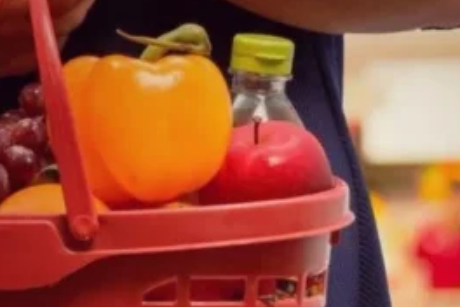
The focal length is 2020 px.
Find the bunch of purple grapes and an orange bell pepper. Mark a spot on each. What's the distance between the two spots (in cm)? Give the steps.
Bunch of purple grapes: at (6, 152), depth ~ 123.6 cm
Orange bell pepper: at (152, 119), depth ~ 119.0 cm
Gap across the image ~ 9.4 cm
Depth gap = 123.6 - 119.0 = 4.6 cm
Straight-line distance = sqrt(gap across the image**2 + depth gap**2) = sqrt(9.4**2 + 4.6**2) = 10.5 cm
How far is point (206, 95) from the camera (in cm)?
119.8
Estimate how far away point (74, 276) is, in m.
1.16
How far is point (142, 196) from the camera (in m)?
1.20
